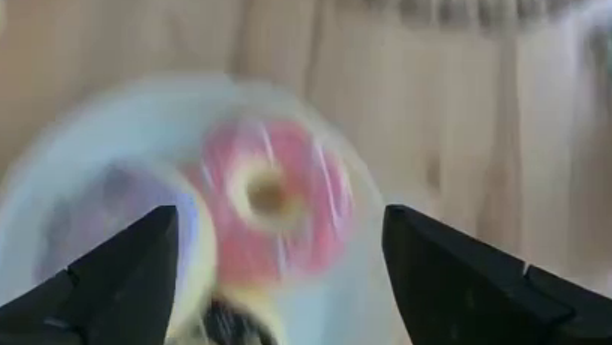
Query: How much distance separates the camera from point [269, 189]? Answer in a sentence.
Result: That's 22.8 cm.
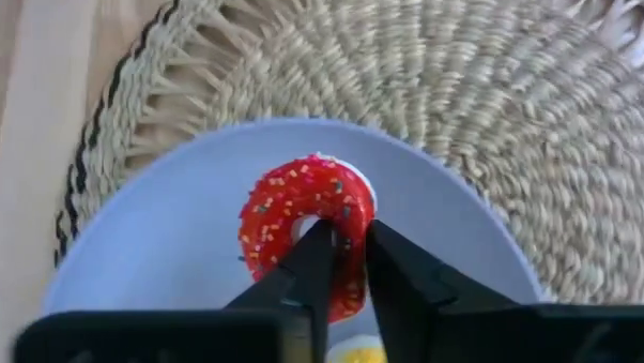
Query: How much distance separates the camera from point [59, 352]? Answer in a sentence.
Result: That's 3.5 cm.
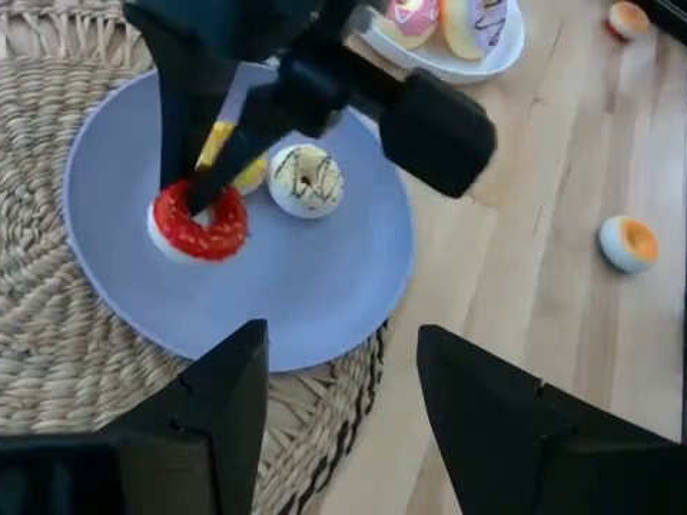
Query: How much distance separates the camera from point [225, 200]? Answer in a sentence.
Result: That's 21.4 cm.
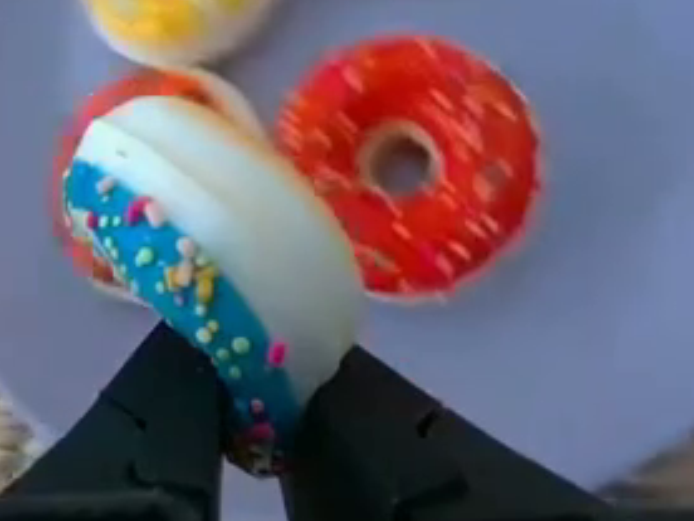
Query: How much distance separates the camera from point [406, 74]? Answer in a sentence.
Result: That's 15.1 cm.
